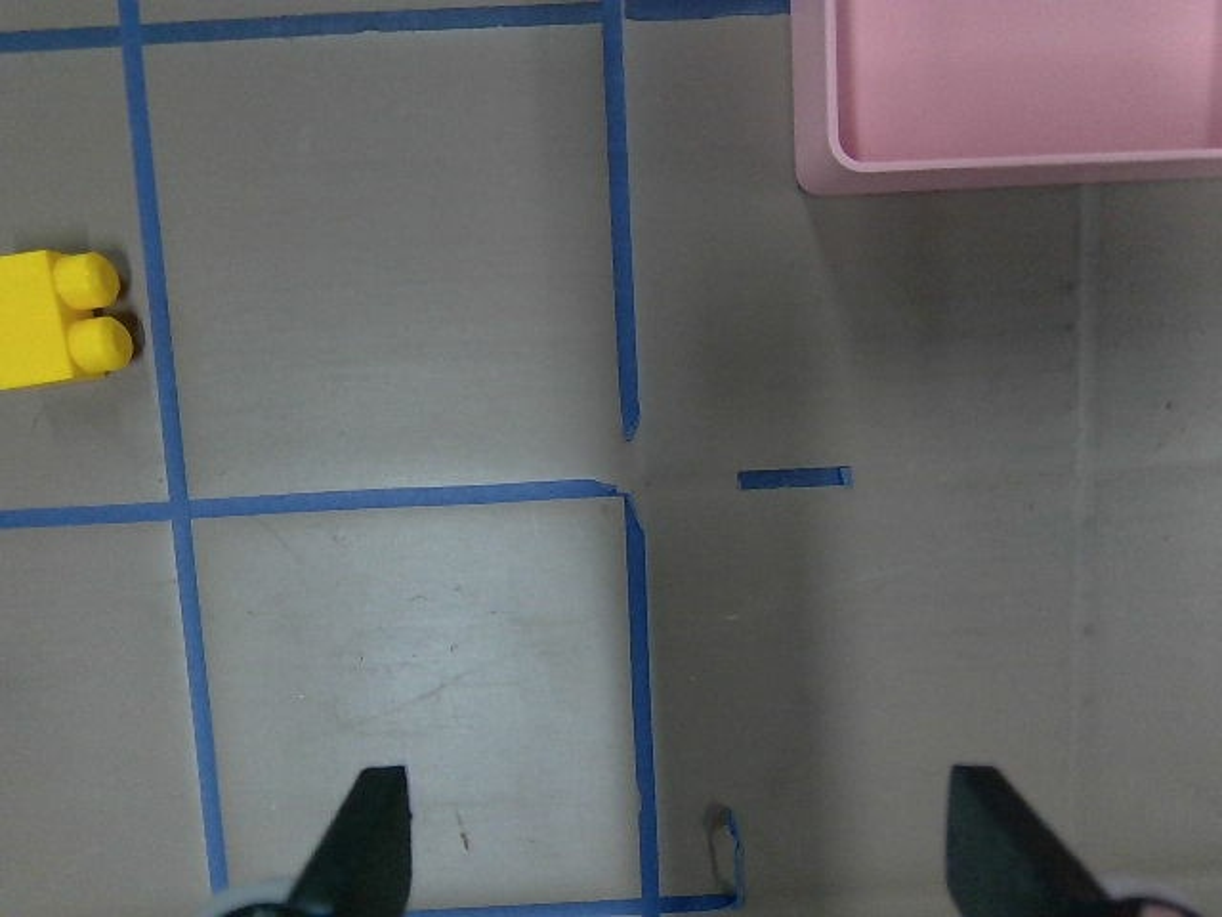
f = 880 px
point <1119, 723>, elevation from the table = 0 cm
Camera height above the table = 47 cm
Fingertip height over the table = 31 cm
